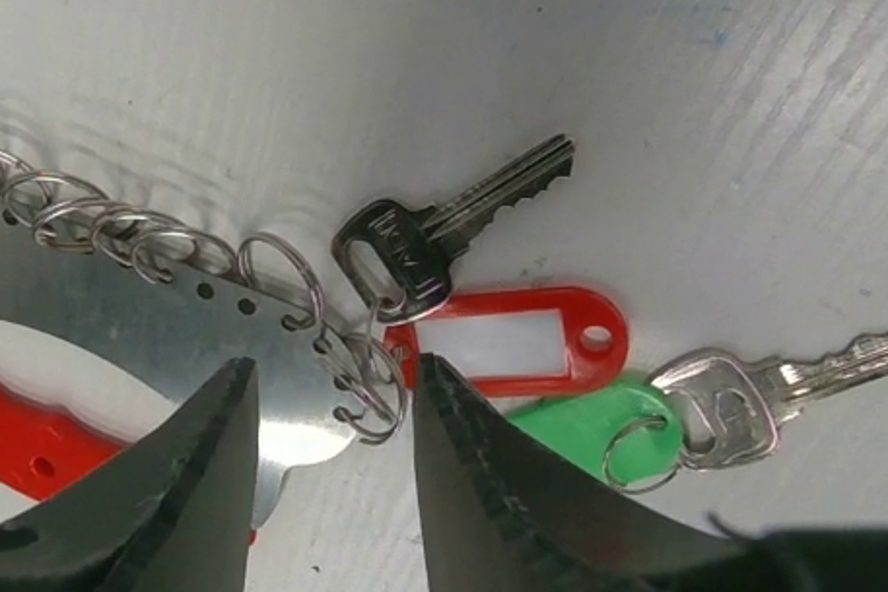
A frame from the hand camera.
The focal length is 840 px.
Question: Would a small leftward step of the gripper, as seen by the wrist camera, shrink its side-to-side gap to the green-tagged key at column 611, row 429?
Answer: no

Question: Which side of the gripper, left or right, faces away from the red-tagged key at column 595, row 342 in the camera image?
Answer: left

Question: If the gripper moved sideways into the red-tagged key at column 595, row 342, which side of the gripper, right or left, would lead into the contact, as the camera sees it?
Answer: right

